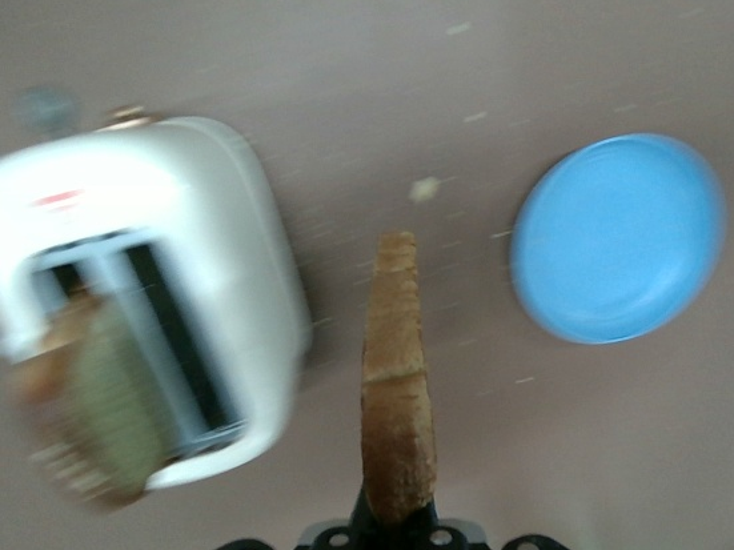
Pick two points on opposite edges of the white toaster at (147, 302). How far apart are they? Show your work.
Physical span ~ 21.8 cm
Edge pixels: (105, 131), (192, 479)
Apparent span = sqrt((192 - 105)**2 + (479 - 131)**2) = 359 px
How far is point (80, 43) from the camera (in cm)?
37.8
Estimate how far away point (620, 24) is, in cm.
43.3
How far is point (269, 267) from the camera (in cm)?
39.3
